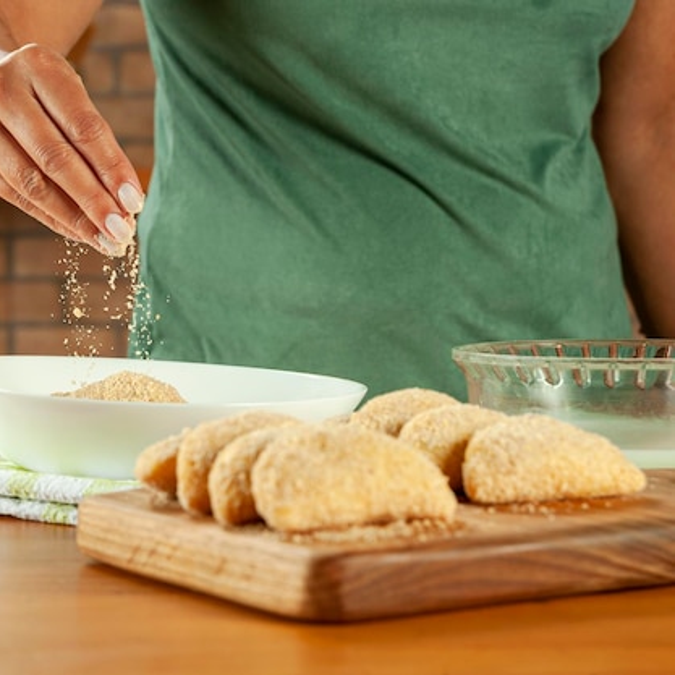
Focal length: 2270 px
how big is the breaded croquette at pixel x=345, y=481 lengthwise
approx. 0.09 meters

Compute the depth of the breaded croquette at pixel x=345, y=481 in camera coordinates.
approx. 1.03 meters

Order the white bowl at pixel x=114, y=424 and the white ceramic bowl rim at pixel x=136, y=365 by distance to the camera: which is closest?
the white bowl

